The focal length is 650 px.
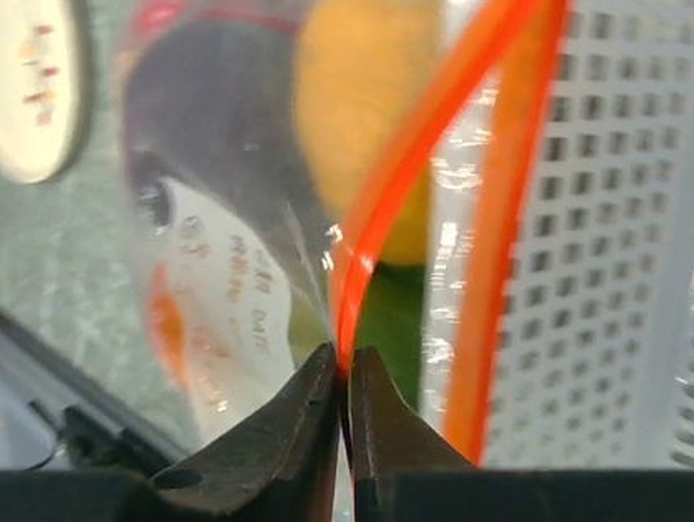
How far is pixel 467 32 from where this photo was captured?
141 mm

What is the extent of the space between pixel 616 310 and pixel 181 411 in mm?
356

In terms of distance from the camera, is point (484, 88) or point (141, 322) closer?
point (484, 88)

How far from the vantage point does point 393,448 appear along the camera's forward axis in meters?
0.087

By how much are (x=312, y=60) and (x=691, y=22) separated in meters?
0.114

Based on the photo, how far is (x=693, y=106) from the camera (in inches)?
7.99

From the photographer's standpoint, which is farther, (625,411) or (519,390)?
(625,411)

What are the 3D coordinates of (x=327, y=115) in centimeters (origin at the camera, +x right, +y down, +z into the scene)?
(-0.5, -4.0, 18.0)

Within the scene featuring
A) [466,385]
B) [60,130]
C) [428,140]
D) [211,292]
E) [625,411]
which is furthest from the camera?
[60,130]

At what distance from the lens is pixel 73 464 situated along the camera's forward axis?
0.589 meters

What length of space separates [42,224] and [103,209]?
10.9 cm

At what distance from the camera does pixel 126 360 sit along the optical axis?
20.53 inches

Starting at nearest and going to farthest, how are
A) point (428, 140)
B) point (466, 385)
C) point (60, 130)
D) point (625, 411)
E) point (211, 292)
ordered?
point (428, 140)
point (466, 385)
point (211, 292)
point (625, 411)
point (60, 130)

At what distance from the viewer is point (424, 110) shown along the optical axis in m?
0.145

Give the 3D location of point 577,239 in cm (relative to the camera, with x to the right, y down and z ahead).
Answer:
(6.7, -0.6, 18.8)

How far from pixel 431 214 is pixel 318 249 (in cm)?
2.9

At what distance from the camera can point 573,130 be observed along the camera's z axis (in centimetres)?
17.4

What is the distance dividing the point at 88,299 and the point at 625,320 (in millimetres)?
444

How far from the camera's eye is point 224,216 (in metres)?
0.183

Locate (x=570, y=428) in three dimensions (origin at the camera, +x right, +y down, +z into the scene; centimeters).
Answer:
(7.8, 5.8, 22.1)

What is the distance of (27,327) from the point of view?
0.641 m

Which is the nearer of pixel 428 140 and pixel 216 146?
pixel 428 140

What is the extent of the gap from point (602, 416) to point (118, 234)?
36.9 cm
